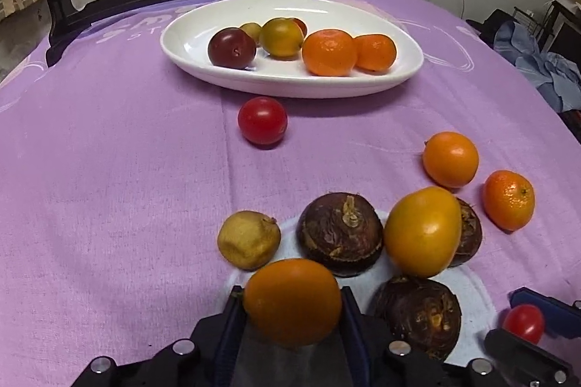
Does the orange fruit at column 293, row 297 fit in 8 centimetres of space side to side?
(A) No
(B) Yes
B

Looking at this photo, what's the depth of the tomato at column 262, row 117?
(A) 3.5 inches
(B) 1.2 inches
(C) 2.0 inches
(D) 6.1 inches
D

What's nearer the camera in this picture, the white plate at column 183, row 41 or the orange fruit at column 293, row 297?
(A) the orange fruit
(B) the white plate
A

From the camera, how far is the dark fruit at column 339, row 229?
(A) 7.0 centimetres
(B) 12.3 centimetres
B

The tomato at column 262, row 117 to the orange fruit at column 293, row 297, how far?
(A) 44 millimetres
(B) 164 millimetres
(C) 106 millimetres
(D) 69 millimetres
C

